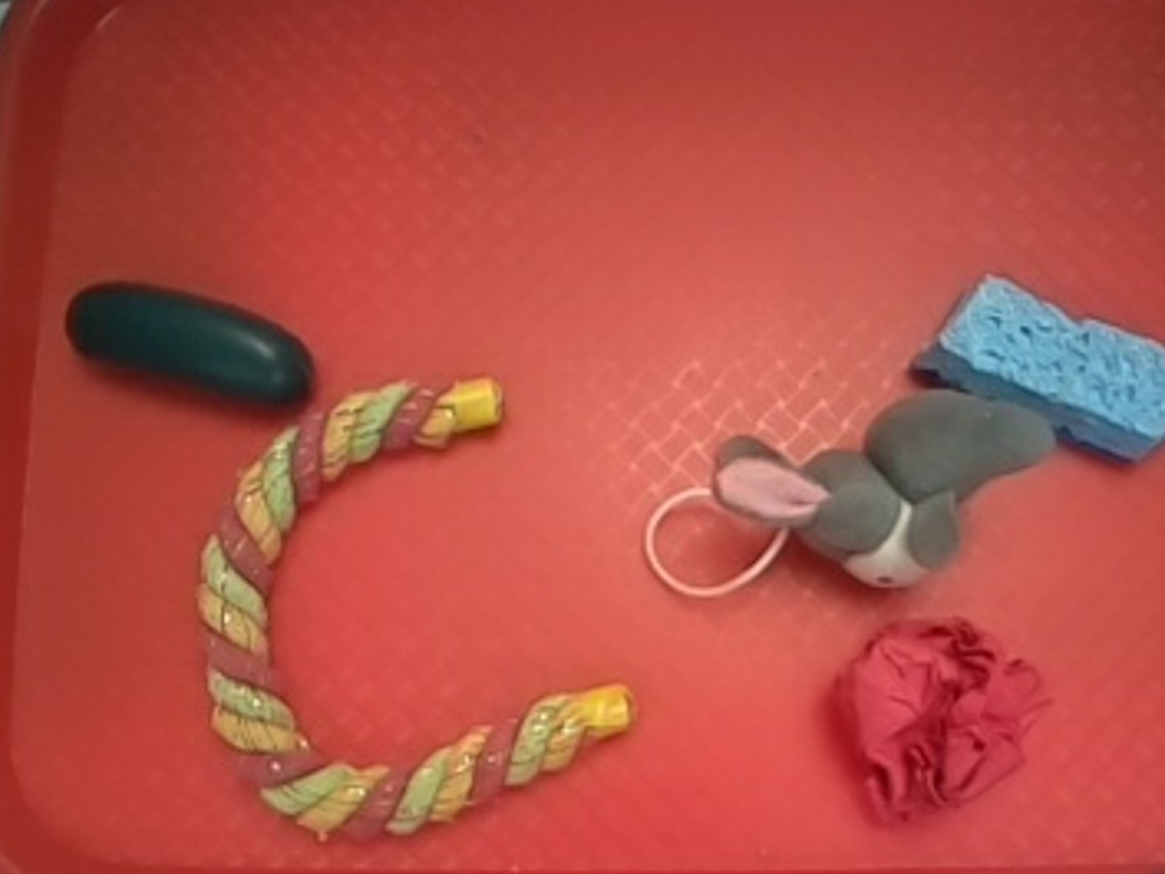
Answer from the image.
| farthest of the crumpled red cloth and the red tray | red tray |
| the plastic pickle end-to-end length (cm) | 7.1 |
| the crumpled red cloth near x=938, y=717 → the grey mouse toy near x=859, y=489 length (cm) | 5.7 |
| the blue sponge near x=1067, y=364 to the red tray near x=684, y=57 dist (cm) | 14.0 |
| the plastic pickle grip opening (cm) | 2.4 |
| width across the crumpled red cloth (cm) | 4.7 |
